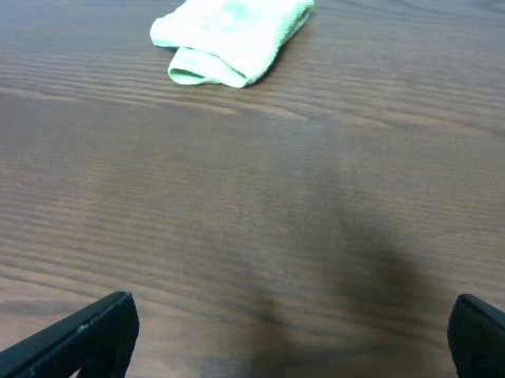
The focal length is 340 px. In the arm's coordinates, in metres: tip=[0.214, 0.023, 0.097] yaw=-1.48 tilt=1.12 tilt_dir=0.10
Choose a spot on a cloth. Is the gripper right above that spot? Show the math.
Cloth: at (229, 33)
Going straight down, the gripper lands at: (288, 377)
Error right in the picture ≈ -0.062 m
Error up in the picture ≈ 0.300 m
Picture right, in the arm's axes = (cos(yaw), sin(yaw)) = (cos(-1.48), sin(-1.48)) = (0.091, -0.996)
Picture up, in the arm's axes = (-sin(yaw), cos(yaw)) = (0.996, 0.091)
Move = error right · picture right + error up · picture up = -0.062 · (0.091, -0.996) + 0.300 · (0.996, 0.091) = (0.293, 0.089) m
Goal = tip + move = (0.214, 0.023) + (0.293, 0.089) = (0.507, 0.112) m
Length of the move = √(0.293² + 0.089²) = 0.306 m
Lined up (within 0.02 m)? 0.306 ≥ 0.02, so no
